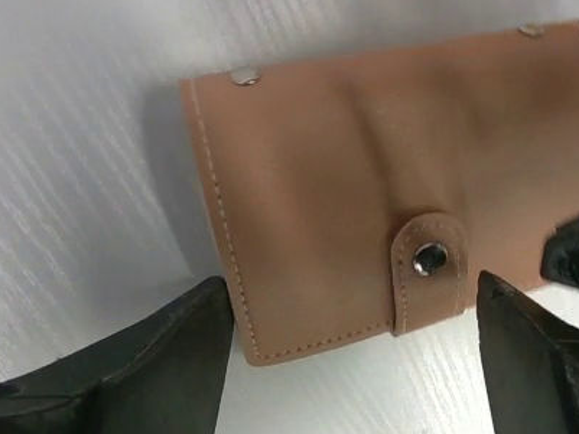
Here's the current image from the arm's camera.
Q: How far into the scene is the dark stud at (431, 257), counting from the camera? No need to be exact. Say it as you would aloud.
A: One hundred forty-two millimetres.
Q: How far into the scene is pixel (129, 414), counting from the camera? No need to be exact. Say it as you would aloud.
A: Eighty-five millimetres.
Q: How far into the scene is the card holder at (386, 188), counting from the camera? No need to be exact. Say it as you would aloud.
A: One hundred thirty-five millimetres.
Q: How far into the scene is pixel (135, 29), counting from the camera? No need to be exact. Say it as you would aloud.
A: One hundred thirty-seven millimetres.
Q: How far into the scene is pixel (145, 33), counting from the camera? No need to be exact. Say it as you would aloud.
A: One hundred thirty-seven millimetres.
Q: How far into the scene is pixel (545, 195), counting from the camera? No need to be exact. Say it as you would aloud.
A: One hundred forty-five millimetres.
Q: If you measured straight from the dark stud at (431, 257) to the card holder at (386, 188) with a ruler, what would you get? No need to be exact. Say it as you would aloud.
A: Twenty-two millimetres.
